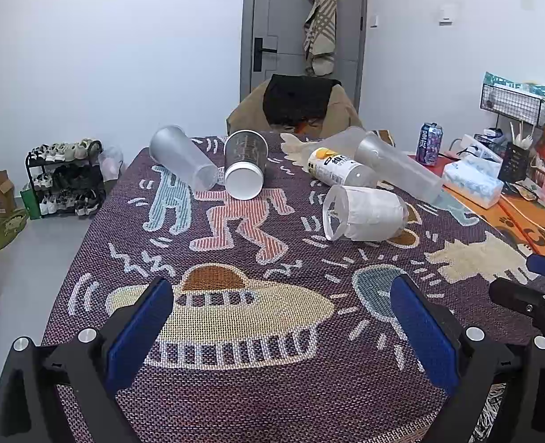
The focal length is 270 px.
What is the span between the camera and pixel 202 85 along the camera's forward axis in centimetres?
161.8

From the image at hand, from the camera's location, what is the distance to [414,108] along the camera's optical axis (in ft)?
4.235

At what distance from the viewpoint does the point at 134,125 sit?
1648mm

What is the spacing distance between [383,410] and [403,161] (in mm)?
452

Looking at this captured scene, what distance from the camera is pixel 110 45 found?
129.8cm

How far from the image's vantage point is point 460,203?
457 mm

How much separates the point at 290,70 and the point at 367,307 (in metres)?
1.786

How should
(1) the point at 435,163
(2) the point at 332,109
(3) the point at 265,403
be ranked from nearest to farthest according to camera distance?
(3) the point at 265,403
(1) the point at 435,163
(2) the point at 332,109

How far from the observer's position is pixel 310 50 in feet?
4.974

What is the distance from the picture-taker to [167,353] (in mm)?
211

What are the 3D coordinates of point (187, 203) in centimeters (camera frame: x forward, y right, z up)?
(43.5, -14.0, 2.9)

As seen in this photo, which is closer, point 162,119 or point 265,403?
point 265,403

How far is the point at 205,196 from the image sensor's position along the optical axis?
0.457 metres

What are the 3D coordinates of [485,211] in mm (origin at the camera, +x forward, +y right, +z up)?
(455, 454, 11)

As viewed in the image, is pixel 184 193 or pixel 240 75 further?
pixel 240 75

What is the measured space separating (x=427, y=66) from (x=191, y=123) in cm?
152.8

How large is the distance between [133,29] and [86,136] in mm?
831

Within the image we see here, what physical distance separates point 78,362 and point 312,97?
1.159m

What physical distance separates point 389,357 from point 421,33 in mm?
1572

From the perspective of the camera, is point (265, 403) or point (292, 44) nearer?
point (265, 403)

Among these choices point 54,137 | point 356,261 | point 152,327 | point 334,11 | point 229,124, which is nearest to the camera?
point 152,327

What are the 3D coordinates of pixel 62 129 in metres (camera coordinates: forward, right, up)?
(1.499, -1.573, 0.643)

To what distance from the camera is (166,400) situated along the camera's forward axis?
173 millimetres
